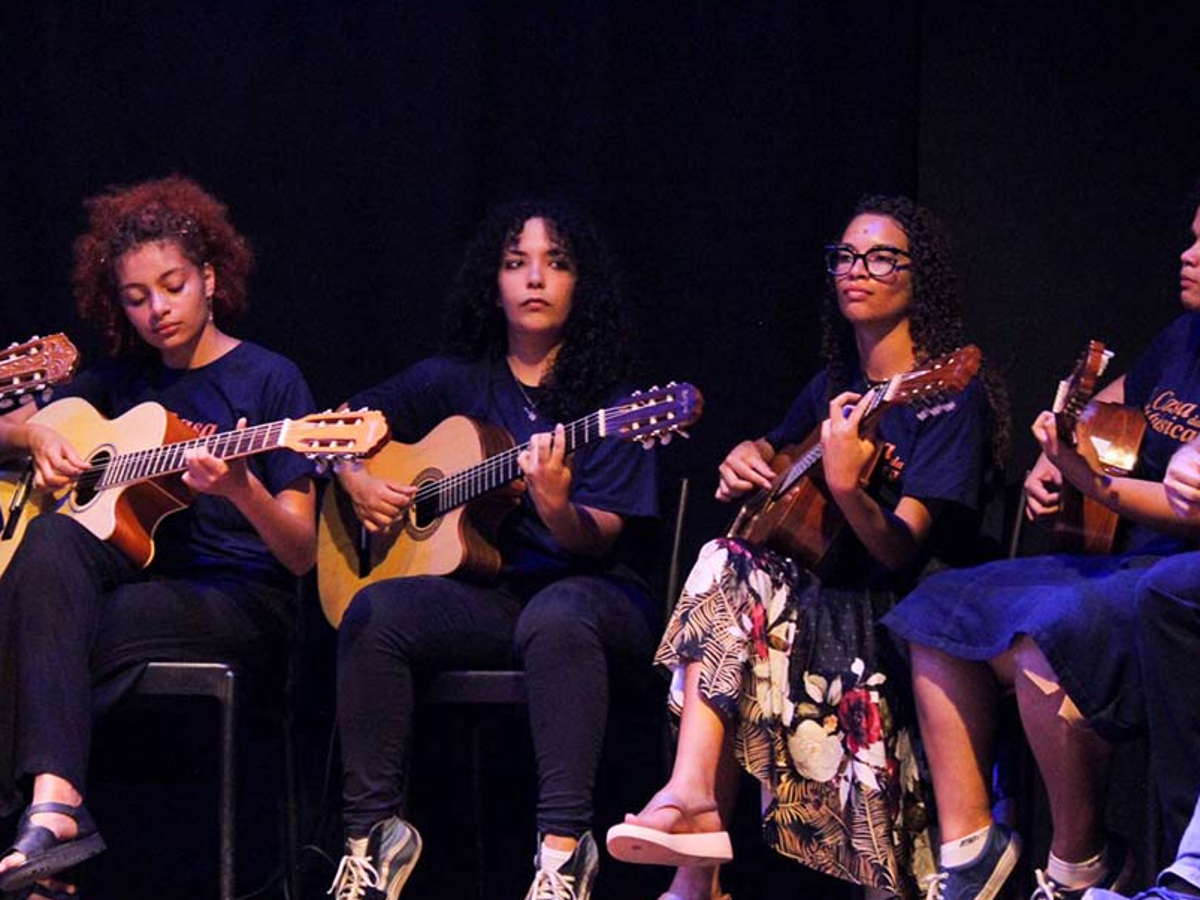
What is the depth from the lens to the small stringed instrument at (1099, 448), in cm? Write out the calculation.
Edges: (1099, 341), (1099, 554)
Real size across the view: about 39.1 cm
Apparent size = 554 - 341 = 213 px
Focal length: about 4220 px
Depth = focal length * real size / apparent size = 4220 * 39.1 / 213 = 774.7 cm
